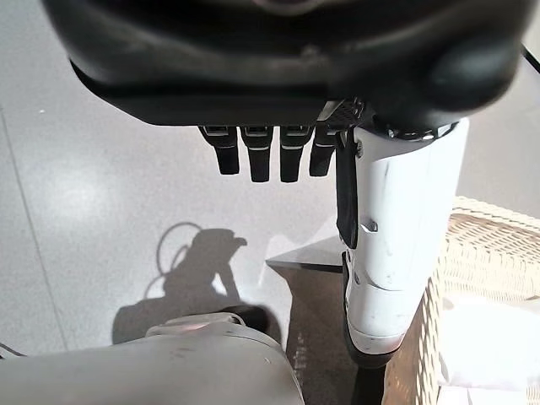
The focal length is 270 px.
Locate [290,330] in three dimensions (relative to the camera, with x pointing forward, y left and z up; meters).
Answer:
(0.594, -0.028, -0.288)

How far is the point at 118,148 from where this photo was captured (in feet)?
1.991

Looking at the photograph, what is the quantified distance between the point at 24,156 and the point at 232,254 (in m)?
0.465

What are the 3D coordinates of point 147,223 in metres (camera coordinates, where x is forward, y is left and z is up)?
(0.577, 0.275, -0.054)

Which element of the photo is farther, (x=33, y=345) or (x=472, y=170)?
(x=472, y=170)

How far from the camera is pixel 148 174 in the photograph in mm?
608

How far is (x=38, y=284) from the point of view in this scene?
1.627 ft

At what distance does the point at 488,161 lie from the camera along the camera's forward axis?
86.1 cm

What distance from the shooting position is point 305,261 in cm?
64.4

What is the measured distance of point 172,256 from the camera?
1.875ft

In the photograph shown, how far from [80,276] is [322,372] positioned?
52.7 cm

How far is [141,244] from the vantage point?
1.843 ft

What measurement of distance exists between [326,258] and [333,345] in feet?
0.621

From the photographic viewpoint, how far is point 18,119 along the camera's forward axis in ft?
1.864

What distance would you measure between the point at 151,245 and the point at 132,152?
0.215 metres

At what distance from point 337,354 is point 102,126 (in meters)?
0.730

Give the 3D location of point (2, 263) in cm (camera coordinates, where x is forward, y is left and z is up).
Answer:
(49.1, 50.0, -12.0)

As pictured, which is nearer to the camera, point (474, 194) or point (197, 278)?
point (197, 278)

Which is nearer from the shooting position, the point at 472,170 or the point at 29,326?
the point at 29,326

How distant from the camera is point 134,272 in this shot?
54.4cm

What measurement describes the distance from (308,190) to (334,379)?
0.429 metres
